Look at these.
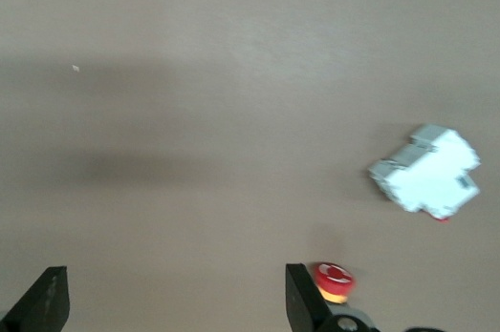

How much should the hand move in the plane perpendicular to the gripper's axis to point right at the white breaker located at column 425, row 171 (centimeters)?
Right: 21.5 cm, up: 0.9 cm.
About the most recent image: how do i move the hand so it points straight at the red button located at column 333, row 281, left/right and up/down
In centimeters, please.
Right: 14.1 cm, down: 10.3 cm.
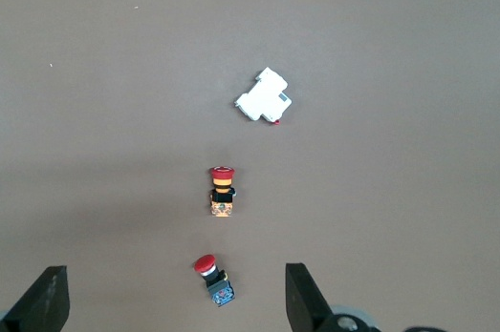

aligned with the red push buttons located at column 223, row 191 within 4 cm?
No.
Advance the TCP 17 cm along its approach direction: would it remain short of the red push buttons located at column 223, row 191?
Yes.
